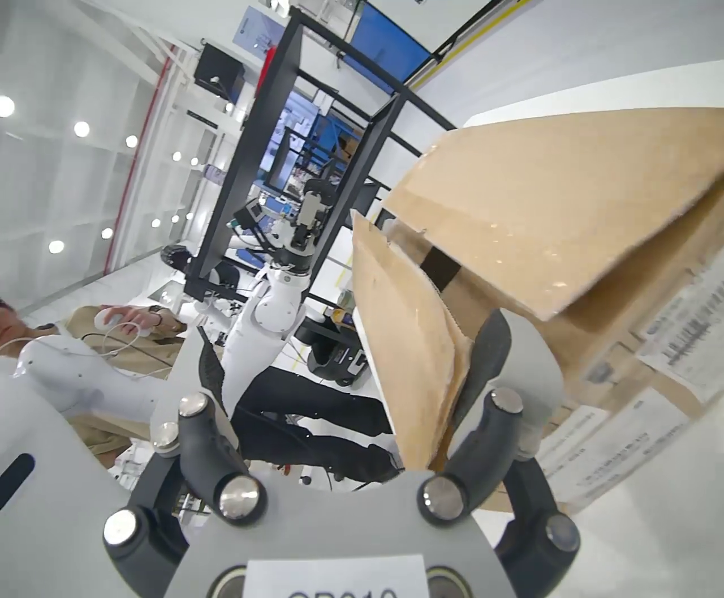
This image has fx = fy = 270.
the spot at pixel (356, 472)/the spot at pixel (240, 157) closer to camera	spot at pixel (240, 157)
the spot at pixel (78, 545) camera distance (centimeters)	30.6
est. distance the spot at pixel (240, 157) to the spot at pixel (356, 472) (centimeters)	112.1
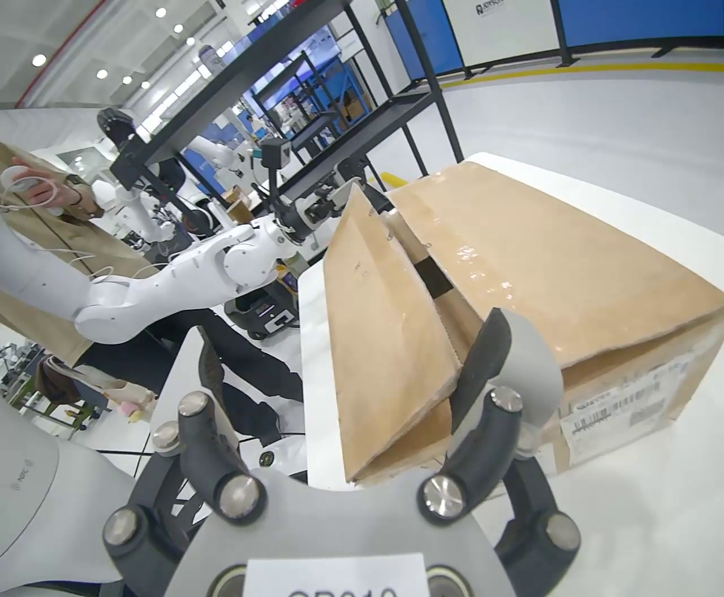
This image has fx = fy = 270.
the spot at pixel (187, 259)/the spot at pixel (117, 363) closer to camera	spot at pixel (187, 259)
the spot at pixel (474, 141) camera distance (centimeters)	200.8
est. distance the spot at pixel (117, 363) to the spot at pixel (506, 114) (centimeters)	275.5
